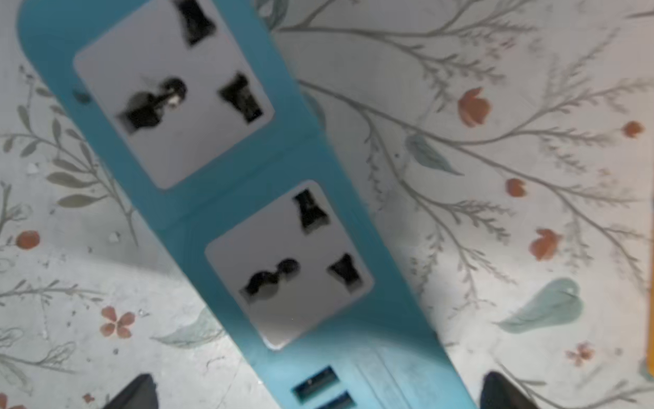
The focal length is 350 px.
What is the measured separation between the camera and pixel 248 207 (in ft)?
0.292

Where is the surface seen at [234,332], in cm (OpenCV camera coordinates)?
(-2.5, 3.2, 9.7)

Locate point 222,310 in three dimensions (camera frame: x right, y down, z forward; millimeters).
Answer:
(-28, 26, 95)

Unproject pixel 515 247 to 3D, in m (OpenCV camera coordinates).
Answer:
(0.069, 0.015, 0.133)

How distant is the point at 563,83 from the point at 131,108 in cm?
13.1

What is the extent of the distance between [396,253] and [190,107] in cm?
8.3

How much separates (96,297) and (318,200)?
0.294ft

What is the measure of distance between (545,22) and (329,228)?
9.4cm

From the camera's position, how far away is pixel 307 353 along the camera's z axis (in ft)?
0.330

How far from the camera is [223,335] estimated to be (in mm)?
130

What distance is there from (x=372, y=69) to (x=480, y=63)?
1.39 inches

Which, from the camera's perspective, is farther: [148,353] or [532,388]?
[532,388]

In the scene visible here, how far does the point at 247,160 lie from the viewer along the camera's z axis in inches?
3.39

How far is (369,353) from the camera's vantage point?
10.2 cm

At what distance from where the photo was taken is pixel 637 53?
0.389 ft

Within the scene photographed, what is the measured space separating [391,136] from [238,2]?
2.43 inches

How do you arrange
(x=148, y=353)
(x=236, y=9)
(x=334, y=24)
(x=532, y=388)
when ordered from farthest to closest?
(x=532, y=388) > (x=148, y=353) > (x=334, y=24) > (x=236, y=9)

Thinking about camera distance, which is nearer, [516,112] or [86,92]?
[86,92]

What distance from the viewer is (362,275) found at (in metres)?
0.096

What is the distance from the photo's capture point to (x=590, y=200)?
0.428 feet

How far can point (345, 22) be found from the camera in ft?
0.354

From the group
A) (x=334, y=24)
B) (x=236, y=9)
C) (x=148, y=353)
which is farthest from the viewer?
(x=148, y=353)

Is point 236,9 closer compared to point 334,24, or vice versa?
point 236,9
